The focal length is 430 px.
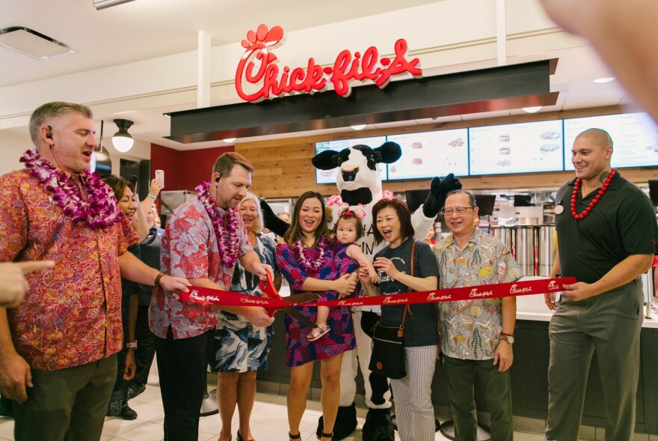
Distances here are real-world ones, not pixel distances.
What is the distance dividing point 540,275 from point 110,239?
4497 mm

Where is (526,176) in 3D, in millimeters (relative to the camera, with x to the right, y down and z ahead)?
(2578, -577, 5664)

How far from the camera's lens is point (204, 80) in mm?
4395

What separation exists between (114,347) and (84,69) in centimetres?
453

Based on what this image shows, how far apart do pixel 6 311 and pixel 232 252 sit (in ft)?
3.34

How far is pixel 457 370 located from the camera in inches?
94.8

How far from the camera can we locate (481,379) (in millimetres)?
2408

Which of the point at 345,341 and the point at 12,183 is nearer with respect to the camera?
the point at 12,183

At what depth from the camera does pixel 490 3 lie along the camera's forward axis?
3.47 meters

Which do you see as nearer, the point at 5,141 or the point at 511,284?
the point at 511,284

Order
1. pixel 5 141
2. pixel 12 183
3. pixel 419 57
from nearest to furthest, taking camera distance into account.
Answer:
1. pixel 12 183
2. pixel 419 57
3. pixel 5 141

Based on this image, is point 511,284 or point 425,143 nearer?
point 511,284

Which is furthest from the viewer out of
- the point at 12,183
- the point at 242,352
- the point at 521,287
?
the point at 242,352

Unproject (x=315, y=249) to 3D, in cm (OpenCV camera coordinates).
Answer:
(-8, 19, 280)

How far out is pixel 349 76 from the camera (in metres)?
3.60

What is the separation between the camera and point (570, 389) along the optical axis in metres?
2.44

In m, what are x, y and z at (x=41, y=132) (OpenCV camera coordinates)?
(-1.14, -0.35, 1.71)

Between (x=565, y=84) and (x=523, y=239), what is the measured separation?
67.2 inches

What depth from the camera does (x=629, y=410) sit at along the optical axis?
7.57 feet

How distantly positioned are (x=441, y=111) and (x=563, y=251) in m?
1.52

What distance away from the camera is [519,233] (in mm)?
4910

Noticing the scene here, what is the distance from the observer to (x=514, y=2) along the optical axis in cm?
340

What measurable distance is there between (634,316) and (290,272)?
6.36 ft
